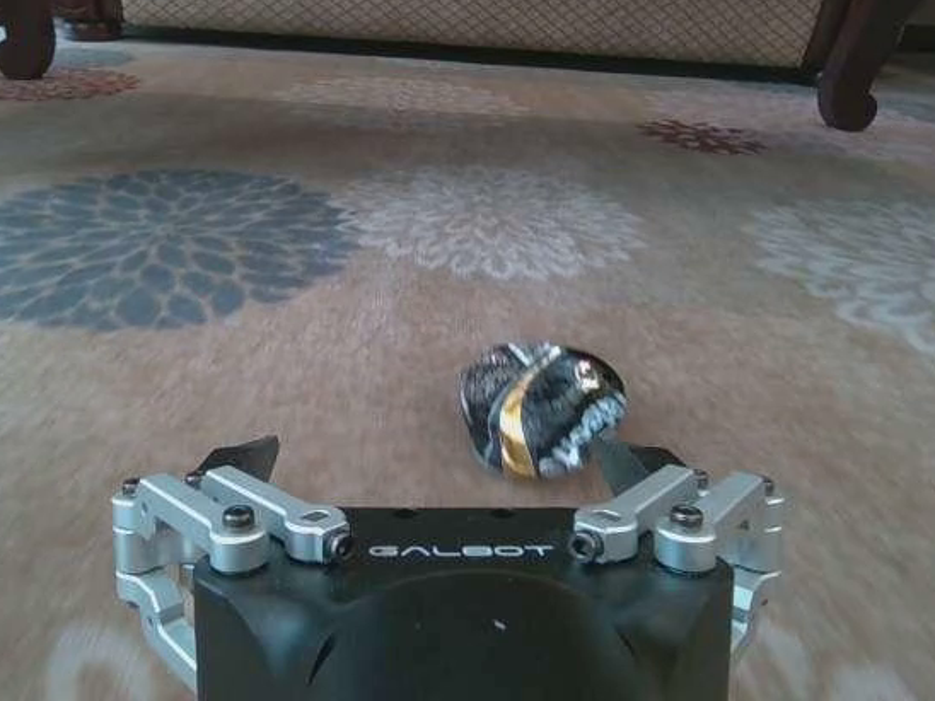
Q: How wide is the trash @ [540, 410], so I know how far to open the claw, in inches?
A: Just about 3.6 inches.
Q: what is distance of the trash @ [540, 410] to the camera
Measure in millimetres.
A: I'd estimate 371 millimetres.
